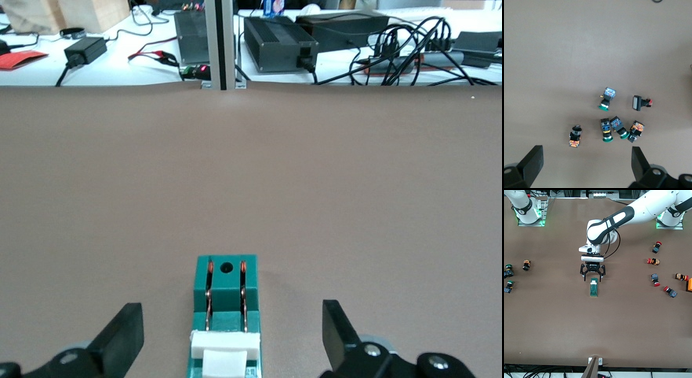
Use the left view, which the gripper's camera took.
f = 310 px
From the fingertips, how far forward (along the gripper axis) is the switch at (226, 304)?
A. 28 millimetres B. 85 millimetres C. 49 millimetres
A
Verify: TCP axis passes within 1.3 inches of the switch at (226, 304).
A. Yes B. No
A
